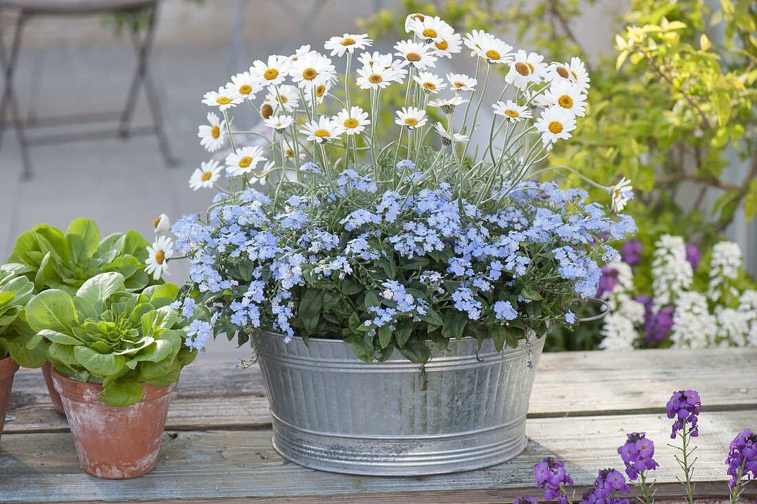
[INFO] depth to the green leaf at 98,361: 1.25 meters
[INFO] the white daisy flower at 488,47 camera distance: 1.30 meters
[INFO] camera-to-green lettuce plant at 112,335 distance: 1.28 meters
[INFO] camera depth of the galvanized metal tub: 1.32 meters
